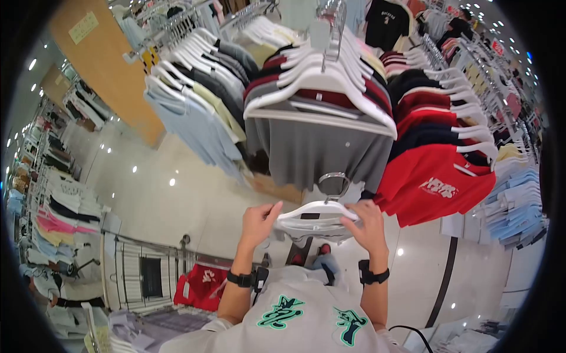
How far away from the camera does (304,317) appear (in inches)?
8.95

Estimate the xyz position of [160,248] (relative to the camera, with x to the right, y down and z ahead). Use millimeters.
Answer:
(-686, 439, 828)

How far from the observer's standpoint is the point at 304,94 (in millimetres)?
407

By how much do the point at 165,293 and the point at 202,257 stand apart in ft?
1.26

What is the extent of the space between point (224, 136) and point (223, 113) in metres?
0.07

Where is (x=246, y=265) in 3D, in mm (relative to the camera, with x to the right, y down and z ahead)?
(-75, 217, 384)

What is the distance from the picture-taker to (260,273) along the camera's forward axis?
414 mm

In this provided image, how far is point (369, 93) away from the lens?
13.91 inches

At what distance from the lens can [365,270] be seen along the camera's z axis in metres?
0.38

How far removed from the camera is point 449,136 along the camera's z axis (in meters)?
0.29

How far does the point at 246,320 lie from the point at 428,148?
0.54m

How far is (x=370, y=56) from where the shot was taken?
62.7 cm

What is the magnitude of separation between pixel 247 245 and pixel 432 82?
0.74 m

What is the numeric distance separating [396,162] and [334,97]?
10.06 inches

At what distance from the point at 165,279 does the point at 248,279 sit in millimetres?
857

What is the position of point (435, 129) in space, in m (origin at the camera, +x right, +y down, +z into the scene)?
(0.405, -0.115, 0.324)

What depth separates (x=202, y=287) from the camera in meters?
0.85

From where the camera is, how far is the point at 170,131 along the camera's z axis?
0.68m
